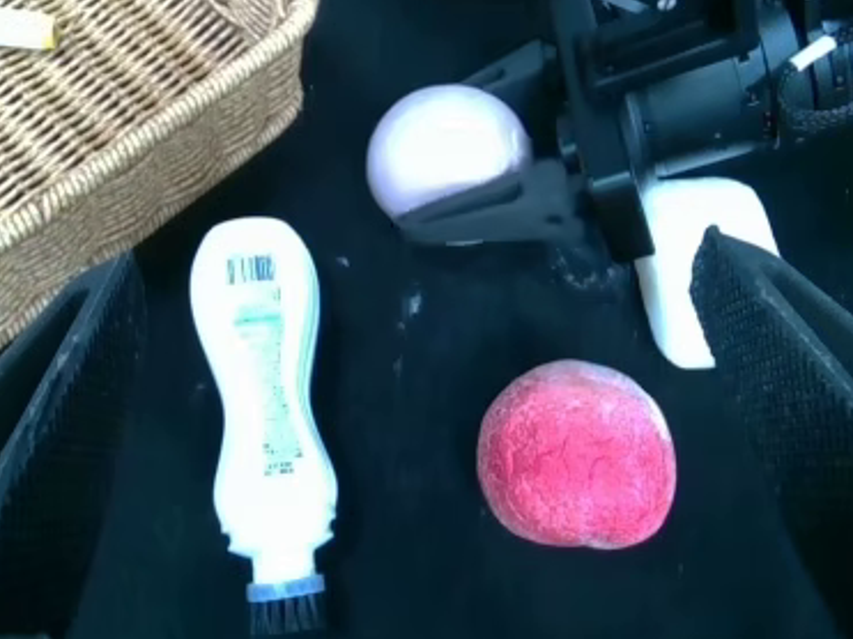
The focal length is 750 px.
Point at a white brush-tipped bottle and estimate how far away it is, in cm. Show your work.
Location: (251, 283)
Edge pixels: (247, 218), (286, 630)
Size in the image = √((286 − 247)² + (630 − 218)²) = 414 px
True size ≈ 14.6 cm
Depth = focal length × true size ÷ size in the image = 750 × 14.6 ÷ 414 = 26.4 cm
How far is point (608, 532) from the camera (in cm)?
24.1
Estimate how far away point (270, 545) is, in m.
0.246
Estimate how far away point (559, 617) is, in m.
0.281
